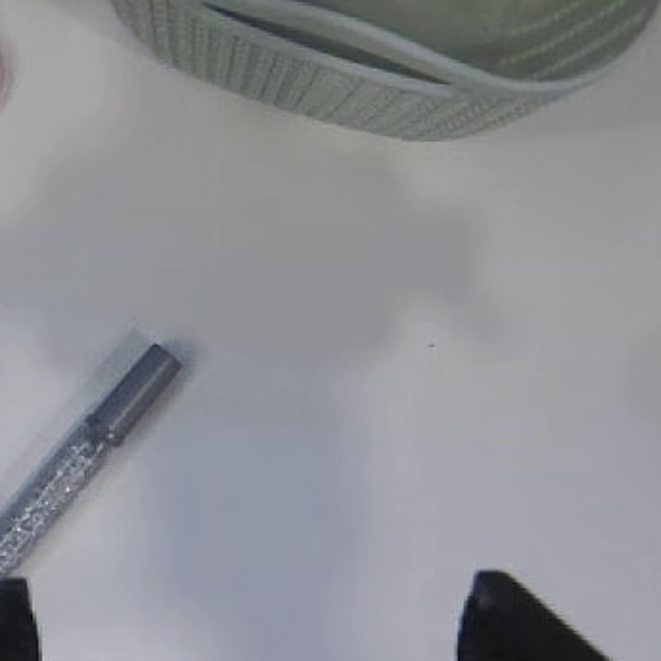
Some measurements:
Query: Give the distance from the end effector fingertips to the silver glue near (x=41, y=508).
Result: 17.2 centimeters
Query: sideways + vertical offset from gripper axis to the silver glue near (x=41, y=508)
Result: 5.8 centimeters to the left / 7.1 centimeters down
